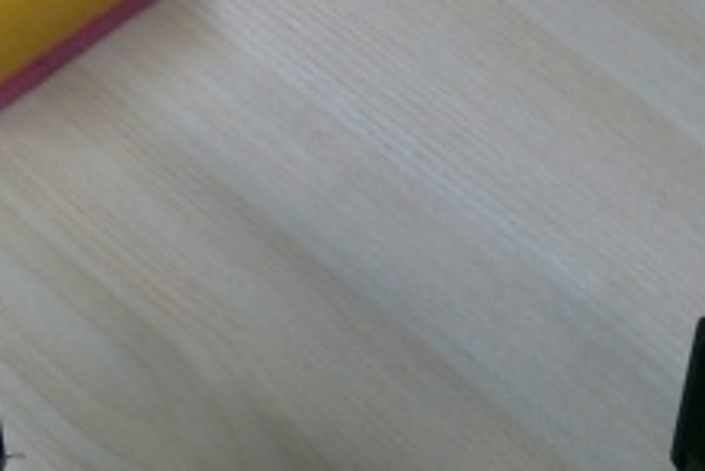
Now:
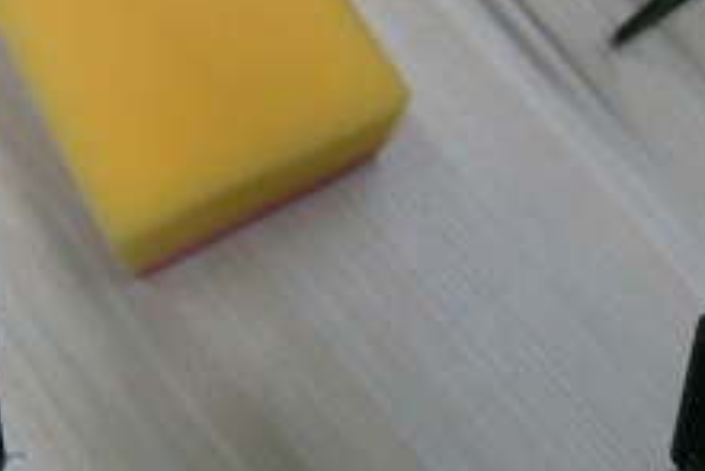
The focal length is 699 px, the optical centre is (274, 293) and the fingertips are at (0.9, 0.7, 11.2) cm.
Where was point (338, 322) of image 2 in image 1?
[218, 144]
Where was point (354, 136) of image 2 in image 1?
out of view
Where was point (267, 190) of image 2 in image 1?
out of view
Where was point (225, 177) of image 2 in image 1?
out of view
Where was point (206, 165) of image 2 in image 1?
out of view
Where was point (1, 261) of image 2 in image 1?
out of view
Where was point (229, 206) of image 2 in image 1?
[39, 7]
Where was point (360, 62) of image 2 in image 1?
out of view
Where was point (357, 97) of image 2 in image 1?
out of view
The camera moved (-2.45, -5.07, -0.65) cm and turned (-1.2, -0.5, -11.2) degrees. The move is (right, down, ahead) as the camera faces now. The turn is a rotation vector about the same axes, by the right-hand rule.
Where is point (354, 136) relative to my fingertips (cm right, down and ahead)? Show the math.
Same point in image 1: out of view, so can't triangulate
Estimated depth ≈ 14.5 cm
Right of the camera = (x - centre x) * depth / focal length = (354 - 274) * 14.5 / 699 = 1.7 cm
Down from the camera = (y - centre y) * depth / focal length = (136 - 293) * 14.5 / 699 = -3.3 cm
Offset = (right, down, depth) - fingertips = (1.7, -3.3, 14.5) - (0.9, 0.7, 11.2) = (0.8, -4.0, 3.3) cm
Between the fingers? no
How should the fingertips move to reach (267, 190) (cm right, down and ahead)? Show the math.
Same point in image 1: out of view, so can't triangulate
Estimated depth ≈ 14.9 cm
Right of the camera = (x - centre x) * depth / focal length = (267 - 274) * 14.9 / 699 = -0.1 cm
Down from the camera = (y - centre y) * depth / focal length = (190 - 293) * 14.9 / 699 = -2.2 cm
Offset = (right, down, depth) - fingertips = (-0.1, -2.2, 14.9) - (0.9, 0.7, 11.2) = (-1.0, -2.9, 3.7) cm
Between the fingers? no
